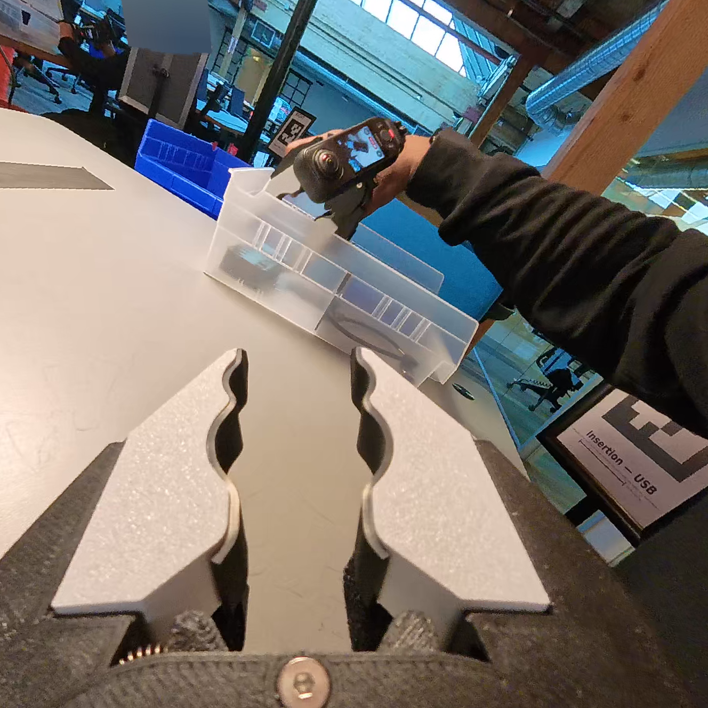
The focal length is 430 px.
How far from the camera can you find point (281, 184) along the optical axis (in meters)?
0.49

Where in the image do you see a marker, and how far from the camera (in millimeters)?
(638, 444), 674 millimeters

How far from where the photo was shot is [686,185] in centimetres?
413.6

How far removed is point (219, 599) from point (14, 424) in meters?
0.17

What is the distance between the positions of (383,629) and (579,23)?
254.82 inches

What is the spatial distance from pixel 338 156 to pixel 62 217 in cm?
25.1

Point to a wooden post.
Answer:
(677,34)

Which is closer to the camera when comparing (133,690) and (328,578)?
(133,690)

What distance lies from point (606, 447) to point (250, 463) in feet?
2.10

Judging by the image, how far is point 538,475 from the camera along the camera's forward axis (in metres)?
2.97

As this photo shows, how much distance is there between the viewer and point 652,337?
397 millimetres

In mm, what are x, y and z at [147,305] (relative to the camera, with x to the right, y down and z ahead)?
(-166, -37, 329)

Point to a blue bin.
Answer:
(178,162)

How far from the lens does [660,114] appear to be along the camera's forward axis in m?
1.56

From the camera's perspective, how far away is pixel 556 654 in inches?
2.24

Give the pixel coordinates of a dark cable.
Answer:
(367, 334)

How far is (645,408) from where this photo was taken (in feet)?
2.27

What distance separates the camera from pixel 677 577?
261mm

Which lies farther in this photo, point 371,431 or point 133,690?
point 371,431

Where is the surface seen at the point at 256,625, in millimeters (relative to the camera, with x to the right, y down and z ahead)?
(-41, 113, 163)
